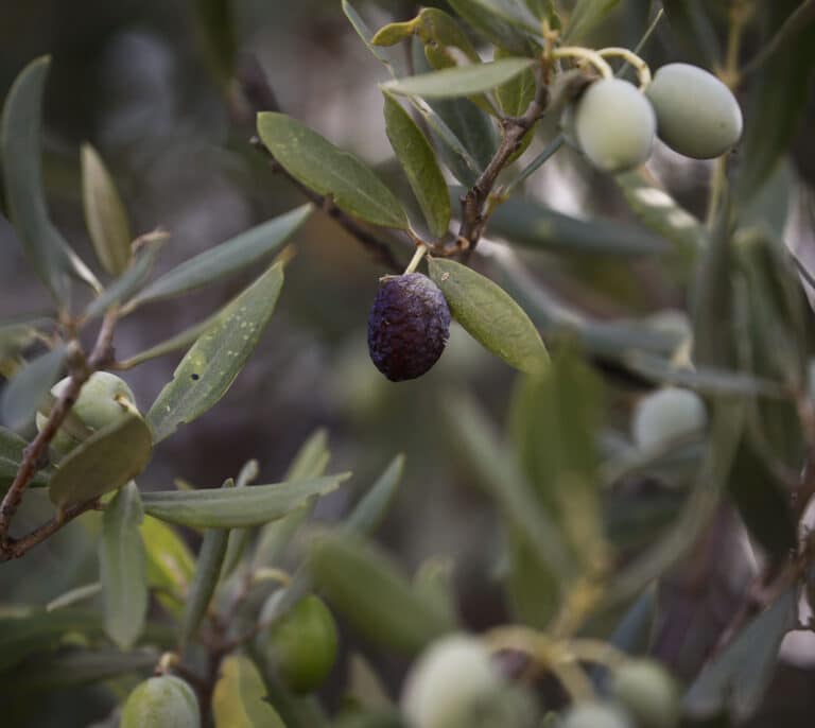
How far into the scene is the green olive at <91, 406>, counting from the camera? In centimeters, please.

about 34.8 cm

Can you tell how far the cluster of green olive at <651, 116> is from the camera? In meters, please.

about 0.321 m

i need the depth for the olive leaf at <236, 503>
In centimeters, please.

about 34.7 cm

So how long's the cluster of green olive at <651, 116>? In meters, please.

about 0.034 m

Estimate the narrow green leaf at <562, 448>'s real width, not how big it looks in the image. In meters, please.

about 0.013 m

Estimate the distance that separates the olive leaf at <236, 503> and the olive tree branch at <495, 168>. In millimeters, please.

about 86 mm

